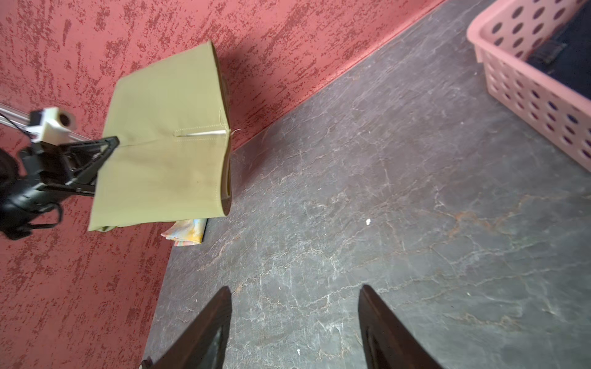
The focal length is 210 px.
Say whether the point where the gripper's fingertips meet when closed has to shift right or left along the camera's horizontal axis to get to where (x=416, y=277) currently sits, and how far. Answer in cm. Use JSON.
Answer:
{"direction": "right", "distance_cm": 13.0}

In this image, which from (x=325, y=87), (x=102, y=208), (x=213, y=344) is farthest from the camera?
(x=325, y=87)

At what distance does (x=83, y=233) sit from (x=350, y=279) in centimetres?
73.5

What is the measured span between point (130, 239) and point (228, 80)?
570 millimetres

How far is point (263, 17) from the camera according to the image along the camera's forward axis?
0.352 m

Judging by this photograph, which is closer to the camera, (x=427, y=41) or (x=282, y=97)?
(x=427, y=41)

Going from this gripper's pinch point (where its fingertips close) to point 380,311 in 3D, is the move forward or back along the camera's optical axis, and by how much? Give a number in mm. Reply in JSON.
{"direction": "back", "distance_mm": 19}

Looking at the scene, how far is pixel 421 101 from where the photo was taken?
0.280 metres

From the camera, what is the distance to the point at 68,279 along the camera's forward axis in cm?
53.6

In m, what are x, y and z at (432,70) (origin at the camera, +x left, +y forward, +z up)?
(-0.195, 0.284, 0.142)

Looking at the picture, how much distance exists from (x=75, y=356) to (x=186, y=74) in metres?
0.690

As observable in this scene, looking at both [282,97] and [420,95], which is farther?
[282,97]

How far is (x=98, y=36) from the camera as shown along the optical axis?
0.379 metres

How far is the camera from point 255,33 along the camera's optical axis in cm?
37.4

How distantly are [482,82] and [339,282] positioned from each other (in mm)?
279

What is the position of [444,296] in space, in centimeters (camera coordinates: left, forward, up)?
(-14.5, 19.6, -10.2)

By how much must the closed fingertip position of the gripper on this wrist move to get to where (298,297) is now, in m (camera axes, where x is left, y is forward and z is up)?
(-0.009, 0.206, -0.107)

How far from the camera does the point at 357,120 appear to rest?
344 millimetres

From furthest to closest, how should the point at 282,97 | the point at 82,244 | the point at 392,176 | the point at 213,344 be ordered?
the point at 82,244, the point at 282,97, the point at 392,176, the point at 213,344

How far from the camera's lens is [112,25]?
36.4cm

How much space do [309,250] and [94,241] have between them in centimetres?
65.7

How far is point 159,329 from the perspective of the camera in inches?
21.34

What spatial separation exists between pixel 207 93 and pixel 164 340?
554mm

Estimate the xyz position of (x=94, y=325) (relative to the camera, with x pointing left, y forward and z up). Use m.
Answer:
(0.521, 0.547, -0.356)

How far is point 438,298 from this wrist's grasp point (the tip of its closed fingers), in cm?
18.2

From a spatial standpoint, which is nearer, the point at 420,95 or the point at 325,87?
the point at 420,95

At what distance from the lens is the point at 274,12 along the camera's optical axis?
1.138 feet
